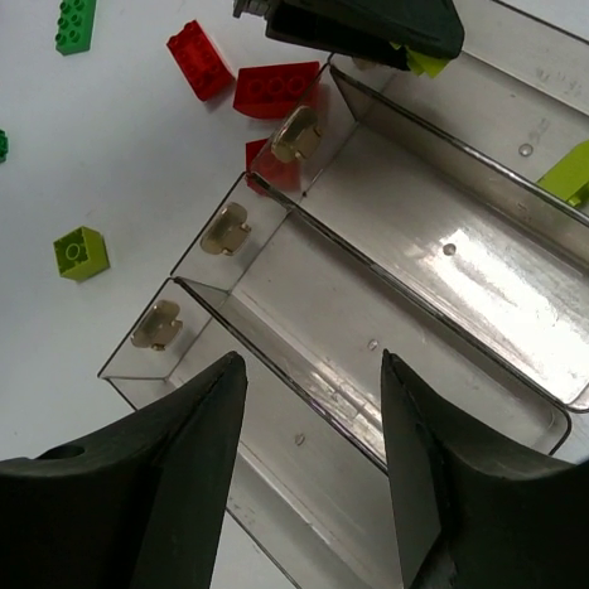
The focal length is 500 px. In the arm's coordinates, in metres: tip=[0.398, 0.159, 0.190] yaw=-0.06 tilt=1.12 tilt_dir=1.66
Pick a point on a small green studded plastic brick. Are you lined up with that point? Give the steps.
Small green studded plastic brick: at (82, 259)
Where the gripper would land if lowered straight down: (405, 391)
Gap right in the picture: about -0.254 m
Gap up in the picture: about 0.105 m
Picture right, in the arm's axes = (cos(yaw), sin(yaw)) = (cos(-0.06), sin(-0.06)) = (0.998, -0.060)
Picture up, in the arm's axes = (-sin(yaw), cos(yaw)) = (0.060, 0.998)
Move = gap right * picture right + gap up * picture up = -0.254 * (0.998, -0.060) + 0.105 * (0.060, 0.998) = (-0.247, 0.120) m
New position = tip + move = (0.398, 0.159) + (-0.247, 0.120) = (0.151, 0.279) m
Length of the move = sqrt((-0.247)^2 + 0.120^2) = 0.275 m
Lined up (within 0.02 m)? 0.275 >= 0.02, so no
